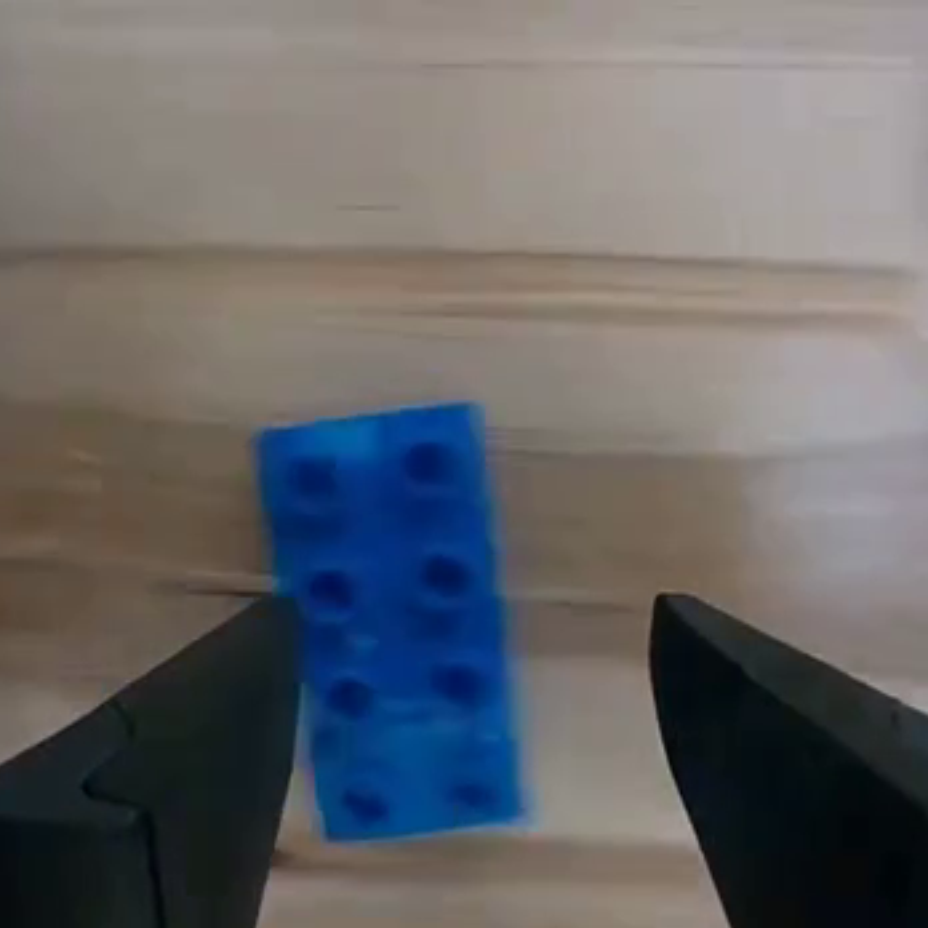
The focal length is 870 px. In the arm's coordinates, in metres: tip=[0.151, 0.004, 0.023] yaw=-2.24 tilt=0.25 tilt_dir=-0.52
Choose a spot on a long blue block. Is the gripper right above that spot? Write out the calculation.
Long blue block: at (388, 614)
Spot straight below the gripper: (479, 603)
Gap right in the image ≈ -0.014 m
Gap up in the image ≈ -0.002 m
Image right, in the arm's axes = (cos(yaw), sin(yaw)) = (cos(-2.24), sin(-2.24)) = (-0.620, -0.784)
Image up, in the arm's axes = (-sin(yaw), cos(yaw)) = (0.784, -0.620)
Move = gap right × image right + gap up × image up = -0.014 × (-0.620, -0.784) + (-0.002) × (0.784, -0.620) = (0.007, 0.012) m
Target = tip + move = (0.151, 0.004) + (0.007, 0.012) = (0.158, 0.016) m
Distance to move = √(0.007² + 0.012²) = 0.014 m
Lined up (within 0.02 m)? 0.014 < 0.02, so yes
